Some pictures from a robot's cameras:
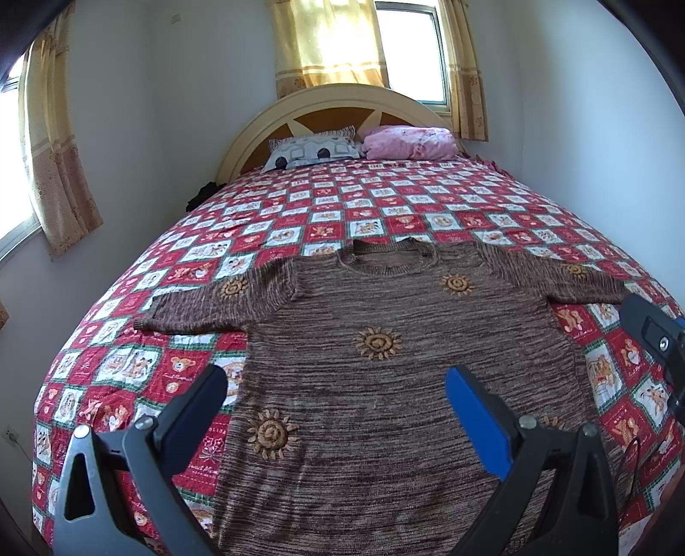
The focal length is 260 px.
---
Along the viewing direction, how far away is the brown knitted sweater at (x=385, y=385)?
25.2 cm

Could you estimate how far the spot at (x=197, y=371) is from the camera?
29.4 cm

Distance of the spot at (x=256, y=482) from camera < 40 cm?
Yep

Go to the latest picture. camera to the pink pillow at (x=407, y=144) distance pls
127.9 cm

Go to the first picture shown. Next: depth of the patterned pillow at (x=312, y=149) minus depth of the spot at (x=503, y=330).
114.6 cm

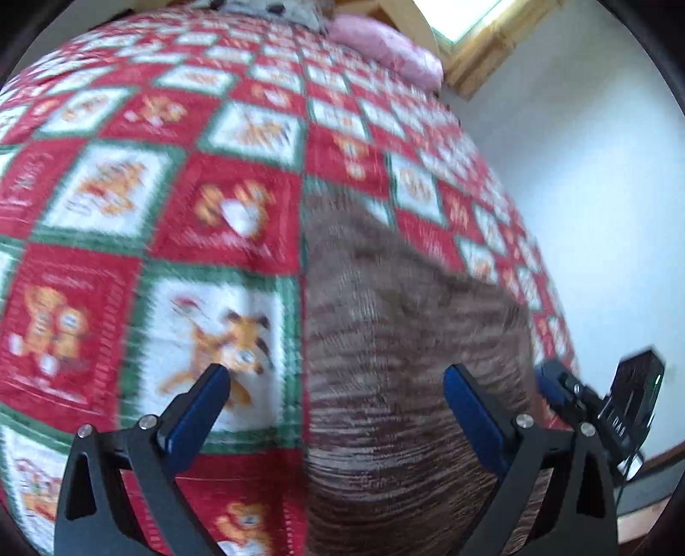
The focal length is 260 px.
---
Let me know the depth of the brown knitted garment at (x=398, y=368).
11.8 cm

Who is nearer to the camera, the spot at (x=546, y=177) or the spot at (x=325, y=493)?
The spot at (x=325, y=493)

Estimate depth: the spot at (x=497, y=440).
5.9 cm

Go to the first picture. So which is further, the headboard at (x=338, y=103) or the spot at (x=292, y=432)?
The headboard at (x=338, y=103)

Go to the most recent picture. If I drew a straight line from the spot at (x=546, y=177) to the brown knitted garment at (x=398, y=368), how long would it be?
181.0 cm

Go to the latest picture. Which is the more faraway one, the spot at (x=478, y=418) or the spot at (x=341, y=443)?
The spot at (x=341, y=443)

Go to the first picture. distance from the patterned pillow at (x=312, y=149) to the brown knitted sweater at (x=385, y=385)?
151.2 cm

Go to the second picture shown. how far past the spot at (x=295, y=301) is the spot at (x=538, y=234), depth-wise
105.9 cm

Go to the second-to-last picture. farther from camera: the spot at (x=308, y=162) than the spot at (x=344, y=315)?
Yep

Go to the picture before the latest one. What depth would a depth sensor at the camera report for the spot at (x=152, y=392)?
26.8 cm

